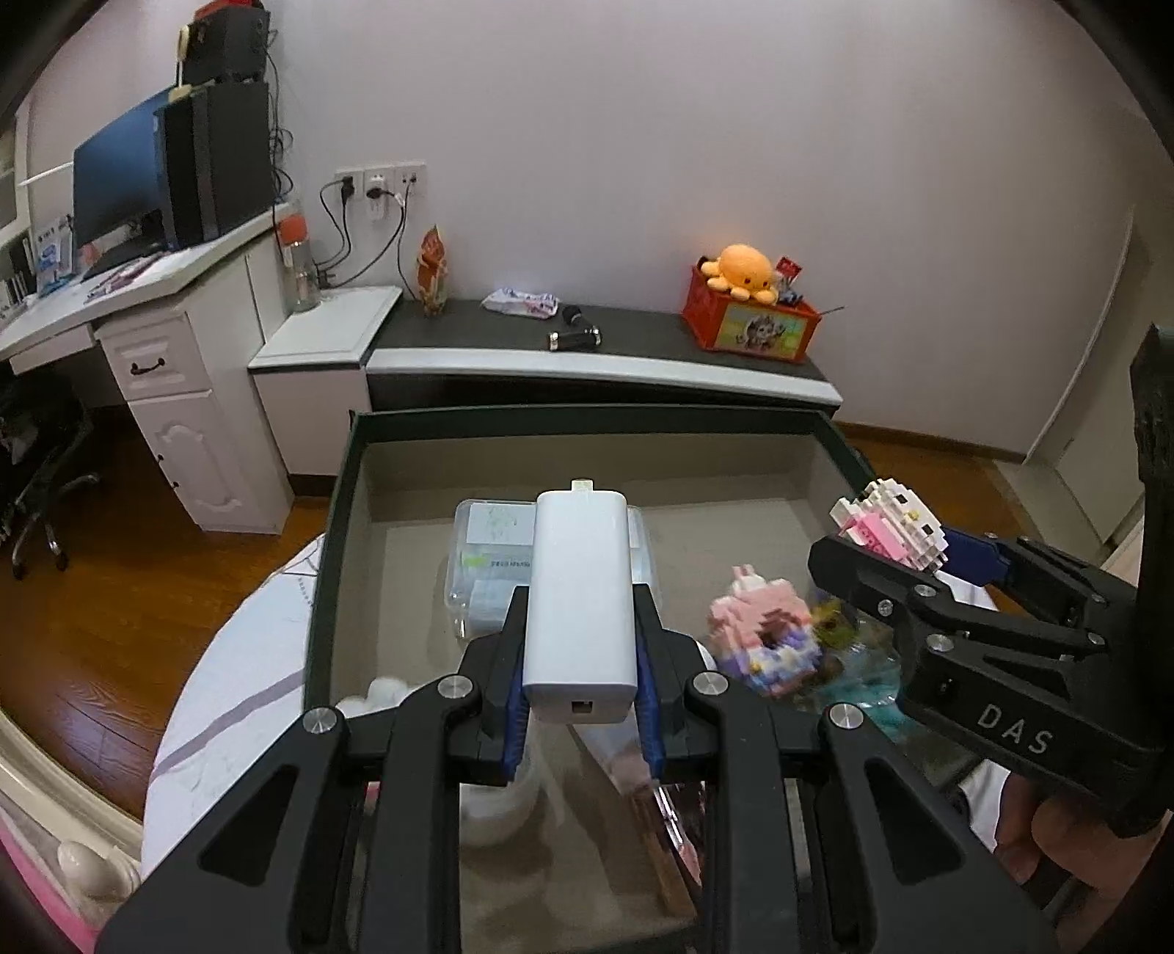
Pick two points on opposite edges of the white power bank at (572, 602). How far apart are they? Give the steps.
True size ≈ 2.2 cm
Edges: (529, 602), (633, 602)
Size in the image = 633 − 529 = 104 px
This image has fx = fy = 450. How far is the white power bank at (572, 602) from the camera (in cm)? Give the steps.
Distance = focal length × true size ÷ size in the image = 450 × 2.2 ÷ 104 = 9.5 cm
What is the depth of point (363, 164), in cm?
83.0
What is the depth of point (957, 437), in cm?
172.7
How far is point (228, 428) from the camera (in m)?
0.75
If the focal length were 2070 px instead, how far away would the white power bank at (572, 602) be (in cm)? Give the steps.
Distance = focal length × true size ÷ size in the image = 2070 × 2.2 ÷ 104 = 43.8 cm
